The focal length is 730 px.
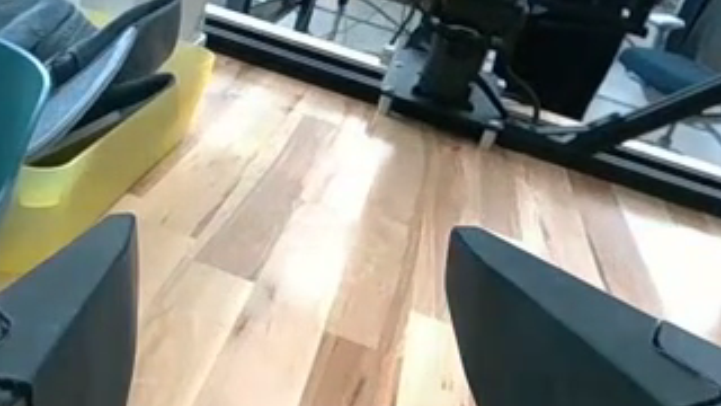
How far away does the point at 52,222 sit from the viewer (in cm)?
35.8

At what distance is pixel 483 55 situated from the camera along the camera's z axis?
75.0 cm

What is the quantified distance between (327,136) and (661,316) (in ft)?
0.966

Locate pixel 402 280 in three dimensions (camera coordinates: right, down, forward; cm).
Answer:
(2.5, 4.8, 47.8)

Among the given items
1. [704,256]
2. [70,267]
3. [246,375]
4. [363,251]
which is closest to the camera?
[70,267]

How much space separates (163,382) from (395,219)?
0.255 metres

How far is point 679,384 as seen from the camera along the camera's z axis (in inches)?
2.75

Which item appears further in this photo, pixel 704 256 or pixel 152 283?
pixel 704 256

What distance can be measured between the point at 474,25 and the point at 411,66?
126mm

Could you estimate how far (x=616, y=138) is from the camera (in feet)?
2.493

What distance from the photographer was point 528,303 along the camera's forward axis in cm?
8.9

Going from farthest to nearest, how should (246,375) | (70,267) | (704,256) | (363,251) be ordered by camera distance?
(704,256), (363,251), (246,375), (70,267)

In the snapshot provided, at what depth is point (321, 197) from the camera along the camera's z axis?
0.548 metres

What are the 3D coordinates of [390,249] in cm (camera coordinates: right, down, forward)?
(1.9, 3.1, 51.0)

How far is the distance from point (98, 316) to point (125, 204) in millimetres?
394

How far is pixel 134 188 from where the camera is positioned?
472 millimetres

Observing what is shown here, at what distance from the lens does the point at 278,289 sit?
1.402ft

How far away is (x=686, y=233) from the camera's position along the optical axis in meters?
0.707

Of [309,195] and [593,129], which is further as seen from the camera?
[593,129]

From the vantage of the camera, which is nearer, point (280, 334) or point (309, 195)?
point (280, 334)

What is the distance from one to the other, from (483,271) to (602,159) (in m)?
0.709

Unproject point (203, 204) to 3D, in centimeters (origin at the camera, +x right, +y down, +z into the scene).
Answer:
(-10.6, 0.1, 48.4)

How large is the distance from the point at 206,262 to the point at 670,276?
1.226ft
